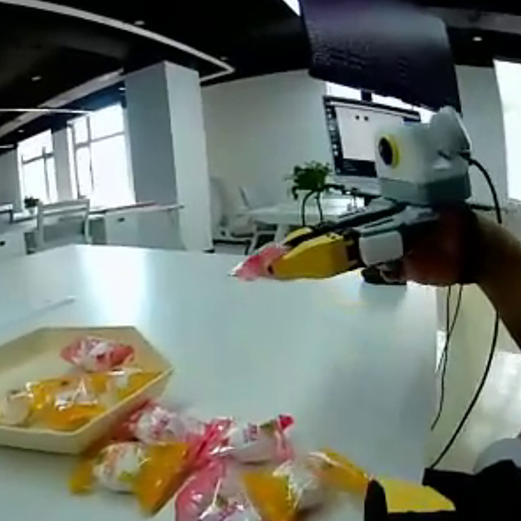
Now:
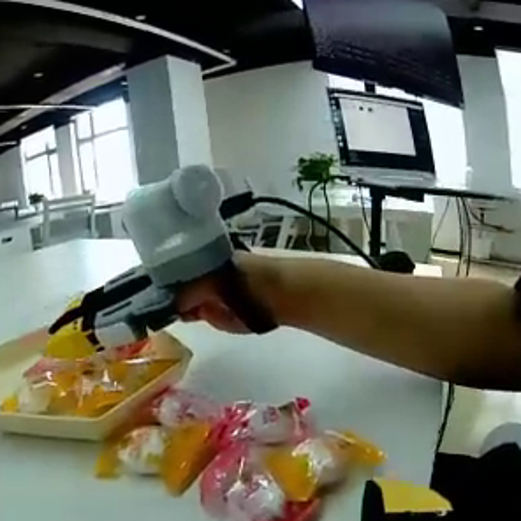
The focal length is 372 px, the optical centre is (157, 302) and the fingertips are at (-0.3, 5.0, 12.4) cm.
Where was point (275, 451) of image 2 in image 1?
[255, 471]
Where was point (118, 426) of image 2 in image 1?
[95, 441]
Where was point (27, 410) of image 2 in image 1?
[4, 421]
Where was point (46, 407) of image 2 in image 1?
[23, 419]
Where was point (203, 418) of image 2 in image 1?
[181, 434]
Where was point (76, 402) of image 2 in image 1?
[52, 414]
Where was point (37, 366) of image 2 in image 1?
[18, 376]
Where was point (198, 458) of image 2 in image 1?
[173, 477]
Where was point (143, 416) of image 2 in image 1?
[120, 431]
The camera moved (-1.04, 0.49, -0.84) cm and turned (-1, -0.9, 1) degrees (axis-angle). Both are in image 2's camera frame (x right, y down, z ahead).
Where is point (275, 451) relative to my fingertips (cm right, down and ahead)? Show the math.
Match in image 1: (255, 471)
Lens distortion: too large to triangulate
Depth by eye ~ 22.2 cm
Right of the camera ~ 7.8 cm
Down from the camera ~ 9.8 cm
Offset = (right, down, depth) - fingertips = (7.8, 9.8, 22.2) - (-0.3, 5.0, 12.4) = (8.1, 4.8, 9.8) cm
Between the fingers? no
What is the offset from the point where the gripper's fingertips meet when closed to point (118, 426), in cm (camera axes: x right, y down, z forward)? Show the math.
Match in image 1: (95, 441)
Lens distortion: too large to triangulate
Depth by eye ~ 26.2 cm
Right of the camera ~ -2.8 cm
Down from the camera ~ 9.1 cm
Offset = (right, down, depth) - fingertips = (-2.8, 9.1, 26.2) - (-0.3, 5.0, 12.4) = (-2.5, 4.1, 13.8) cm
Between the fingers? no
